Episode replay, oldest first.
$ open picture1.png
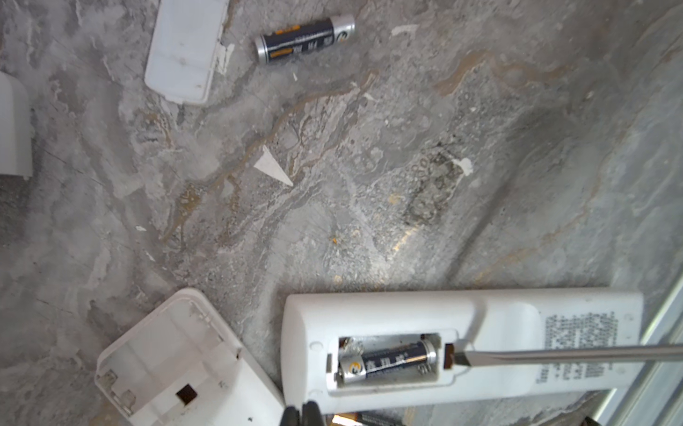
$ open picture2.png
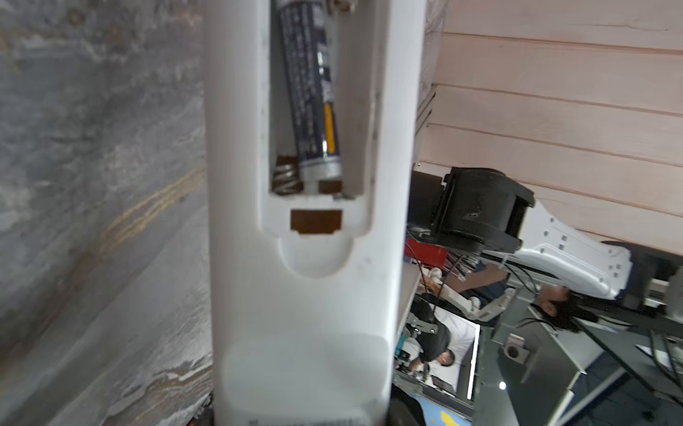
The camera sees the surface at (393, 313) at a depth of 78 millimeters.
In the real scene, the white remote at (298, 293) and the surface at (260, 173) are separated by 26 millimeters, point to point.
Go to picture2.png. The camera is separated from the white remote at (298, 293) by 70 millimeters.
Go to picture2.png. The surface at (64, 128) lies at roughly 64 millimeters from the camera.
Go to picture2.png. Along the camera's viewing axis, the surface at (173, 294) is 107 millimeters out.
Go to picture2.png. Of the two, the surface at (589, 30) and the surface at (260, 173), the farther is the surface at (589, 30).
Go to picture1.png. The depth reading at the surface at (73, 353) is 118 millimeters.
